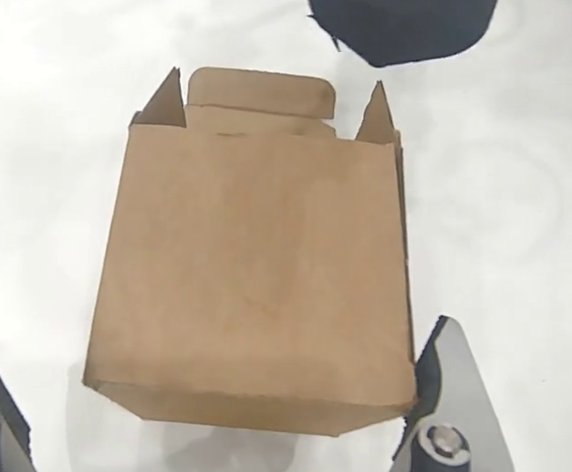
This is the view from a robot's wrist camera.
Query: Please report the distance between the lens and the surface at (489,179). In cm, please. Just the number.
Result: 24.7
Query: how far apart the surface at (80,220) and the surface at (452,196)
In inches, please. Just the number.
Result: 7.3
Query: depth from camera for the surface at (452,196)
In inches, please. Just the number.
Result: 9.4
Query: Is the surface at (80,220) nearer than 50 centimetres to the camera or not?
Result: yes
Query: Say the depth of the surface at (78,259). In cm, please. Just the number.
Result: 19.5
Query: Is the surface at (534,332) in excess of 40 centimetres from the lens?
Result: no
